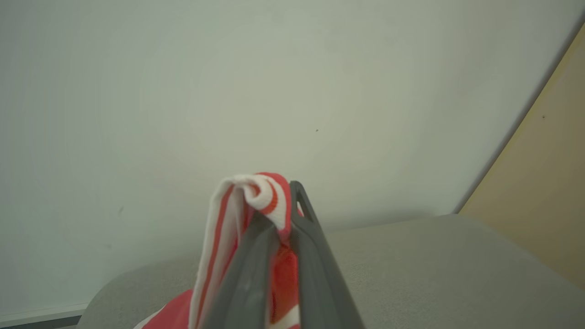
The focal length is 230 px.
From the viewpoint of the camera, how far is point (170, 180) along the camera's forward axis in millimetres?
407

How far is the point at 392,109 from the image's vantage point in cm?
47.4

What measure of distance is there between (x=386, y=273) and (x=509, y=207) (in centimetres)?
55.4

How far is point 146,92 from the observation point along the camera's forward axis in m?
0.321

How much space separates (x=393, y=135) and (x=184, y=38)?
45.3cm

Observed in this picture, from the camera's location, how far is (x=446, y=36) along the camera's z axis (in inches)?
15.93

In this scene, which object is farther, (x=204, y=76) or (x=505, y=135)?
(x=505, y=135)

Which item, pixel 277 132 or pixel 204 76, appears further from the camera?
pixel 277 132

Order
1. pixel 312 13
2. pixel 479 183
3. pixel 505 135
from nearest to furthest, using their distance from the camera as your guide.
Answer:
pixel 312 13 → pixel 505 135 → pixel 479 183

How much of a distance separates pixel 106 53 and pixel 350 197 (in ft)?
1.808

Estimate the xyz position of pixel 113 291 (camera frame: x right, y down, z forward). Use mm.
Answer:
(-250, 151, 295)

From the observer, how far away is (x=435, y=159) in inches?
24.27

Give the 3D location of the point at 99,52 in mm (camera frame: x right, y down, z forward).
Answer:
(-257, -173, 277)

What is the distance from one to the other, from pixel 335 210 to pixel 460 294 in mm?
313

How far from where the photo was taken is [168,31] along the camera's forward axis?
289 mm

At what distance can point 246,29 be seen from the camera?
315 millimetres

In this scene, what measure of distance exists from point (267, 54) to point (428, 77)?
0.340 m

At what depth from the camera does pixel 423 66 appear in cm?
43.3

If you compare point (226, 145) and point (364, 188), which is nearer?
point (226, 145)

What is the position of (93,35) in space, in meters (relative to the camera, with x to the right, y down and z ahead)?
(-0.257, -0.190, 0.265)

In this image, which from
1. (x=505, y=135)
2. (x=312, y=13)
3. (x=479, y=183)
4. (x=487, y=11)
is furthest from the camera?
(x=479, y=183)

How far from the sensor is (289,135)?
43.7 cm

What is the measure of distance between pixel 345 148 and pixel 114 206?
474 mm
